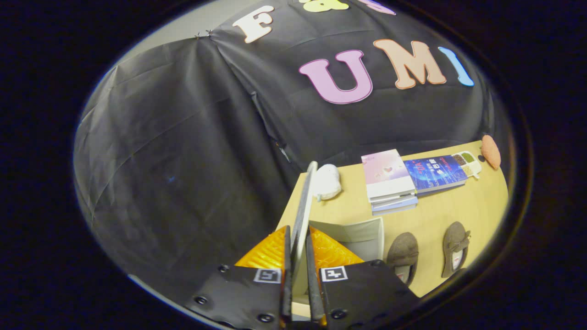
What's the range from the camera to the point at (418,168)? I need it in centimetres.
roughly 42.5 centimetres

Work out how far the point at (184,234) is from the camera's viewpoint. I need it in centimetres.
roughly 35.8 centimetres

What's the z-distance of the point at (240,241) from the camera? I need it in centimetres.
roughly 52.8 centimetres

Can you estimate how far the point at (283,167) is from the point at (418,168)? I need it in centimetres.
roughly 68.8 centimetres

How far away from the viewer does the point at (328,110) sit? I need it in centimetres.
roughly 68.5 centimetres

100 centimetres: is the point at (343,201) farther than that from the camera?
no

